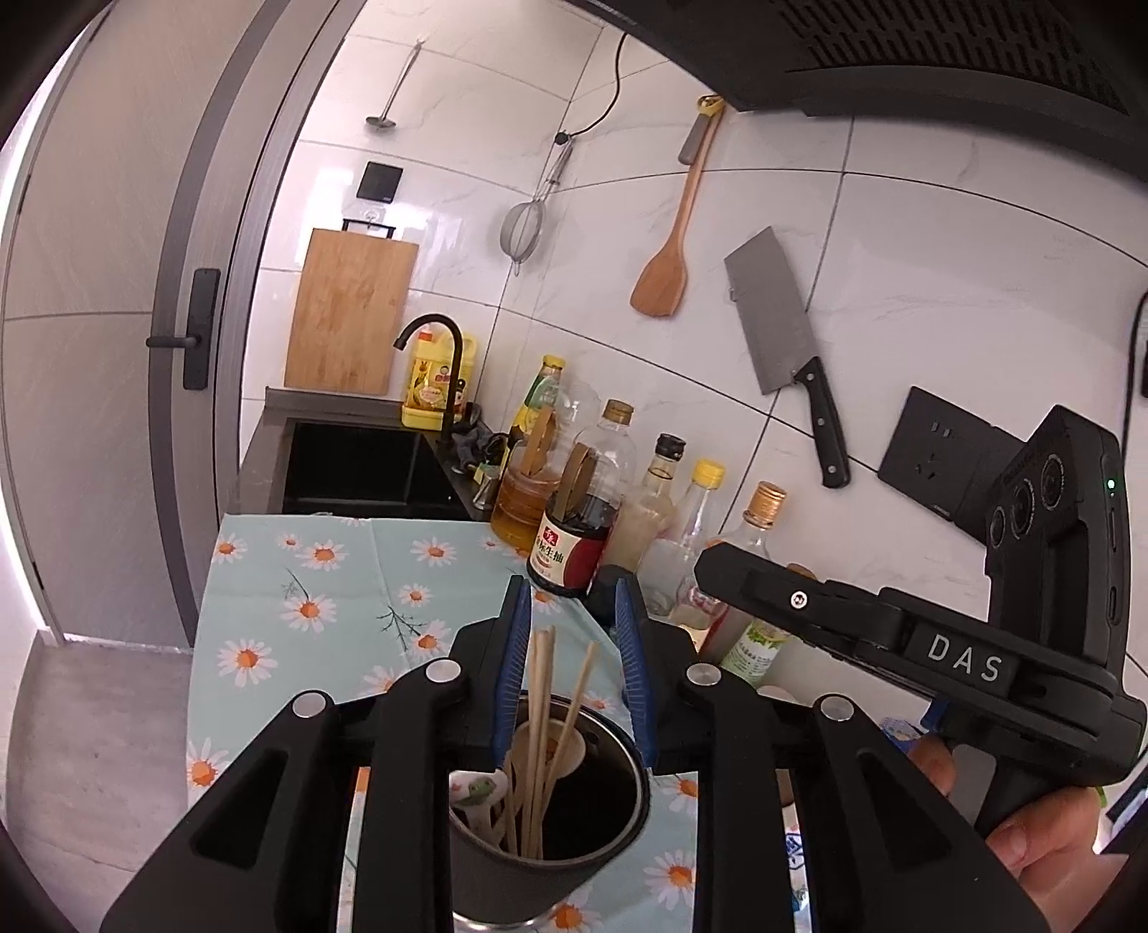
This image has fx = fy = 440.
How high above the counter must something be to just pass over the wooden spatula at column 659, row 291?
28.2 in.
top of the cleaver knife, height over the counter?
19.1 in.
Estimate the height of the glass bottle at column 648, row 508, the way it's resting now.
9.6 in.
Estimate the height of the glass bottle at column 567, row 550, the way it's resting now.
9.2 in.
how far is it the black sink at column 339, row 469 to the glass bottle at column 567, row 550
25.6 in.
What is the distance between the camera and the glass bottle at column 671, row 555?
18.8 in.
